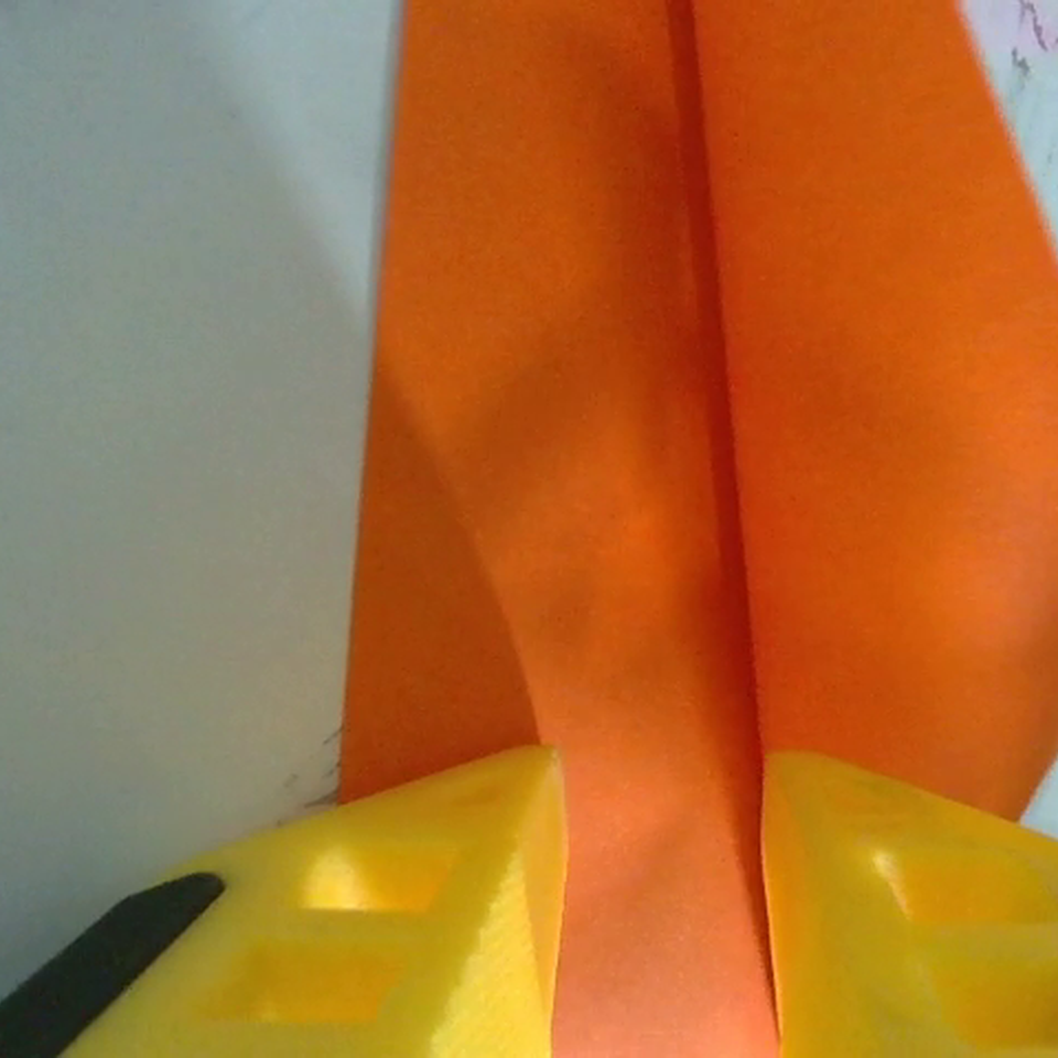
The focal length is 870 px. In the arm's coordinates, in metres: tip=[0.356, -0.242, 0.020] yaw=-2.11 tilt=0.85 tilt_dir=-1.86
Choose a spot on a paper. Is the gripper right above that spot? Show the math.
Paper: pixel (836, 441)
Going straight down, the gripper lands at: (613, 764)
Gap right in the picture ≈ 0.022 m
Gap up in the picture ≈ 0.037 m
Picture right, in the arm's axes = (cos(yaw), sin(yaw)) = (cos(-2.11), sin(-2.11)) = (-0.513, -0.858)
Picture up, in the arm's axes = (-sin(yaw), cos(yaw)) = (0.858, -0.513)
Move = gap right × picture right + gap up × picture up = 0.022 × (-0.513, -0.858) + 0.037 × (0.858, -0.513) = (0.020, -0.038) m
New position = tip + move = (0.356, -0.242) + (0.020, -0.038) = (0.376, -0.280) m
Distance to move = √(0.020² + (-0.038)²) = 0.043 m
Lined up (within 0.02 m)? 0.043 ≥ 0.02, so no
